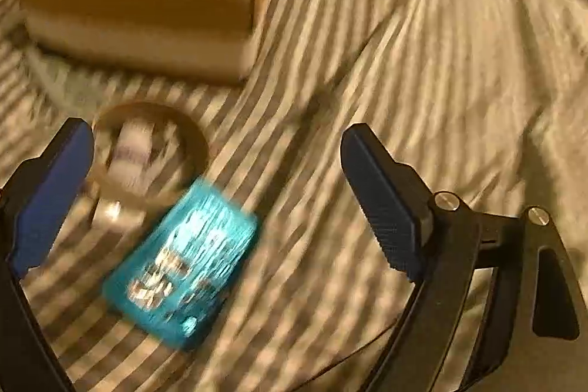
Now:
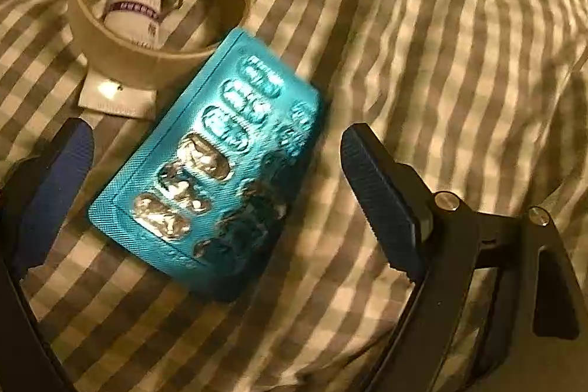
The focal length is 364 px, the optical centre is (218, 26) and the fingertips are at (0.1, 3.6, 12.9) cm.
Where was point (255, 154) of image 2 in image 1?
[206, 261]
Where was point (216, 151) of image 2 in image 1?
[181, 258]
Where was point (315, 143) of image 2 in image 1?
[248, 256]
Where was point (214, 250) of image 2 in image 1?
[177, 318]
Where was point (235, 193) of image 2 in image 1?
[192, 284]
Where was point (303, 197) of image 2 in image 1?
[237, 289]
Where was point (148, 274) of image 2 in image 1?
[134, 329]
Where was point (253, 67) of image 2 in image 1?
[209, 205]
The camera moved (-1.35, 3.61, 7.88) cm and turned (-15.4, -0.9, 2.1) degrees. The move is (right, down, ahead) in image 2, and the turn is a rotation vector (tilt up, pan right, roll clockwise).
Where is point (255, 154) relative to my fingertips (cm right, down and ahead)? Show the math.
Match in image 1: (206, 261)
Lens distortion: significant, but it mostly cancels in the depth
Corrected for the turn = (206, 261) rotated by (15.4, 0.9, -2.1) degrees = (219, 141)
Shift in x = 219 − 255 = -36 px
Pixels from centre = 219 − 218 = 1 px
Depth = (focal length × move right − pixels from centre × move ahead) / shift = (364 × (-1.35) − 1 × 7.88) / (-36) = (-491.4 − 7.88) / (-36) = -499.28 / (-36) = 13.9 cm
Right of the camera ≈ 1.5 cm
Down from the camera ≈ 5.2 cm
Offset = (right, down, depth) − fingertips = (1.5, 5.2, 13.9) − (0.1, 3.6, 12.9) = (1.4, 1.6, 1.0) cm
Between the fingers? maybe
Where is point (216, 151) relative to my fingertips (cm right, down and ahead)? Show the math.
Match in image 1: (181, 258)
Lens distortion: too large to triangulate
Estimated depth ≈ 12.4 cm
Right of the camera ≈ -0.1 cm
Down from the camera ≈ 4.5 cm
Offset = (right, down, depth) − fingertips = (-0.1, 4.5, 12.4) − (0.1, 3.6, 12.9) = (-0.2, 0.9, -0.5) cm
Between the fingers? yes
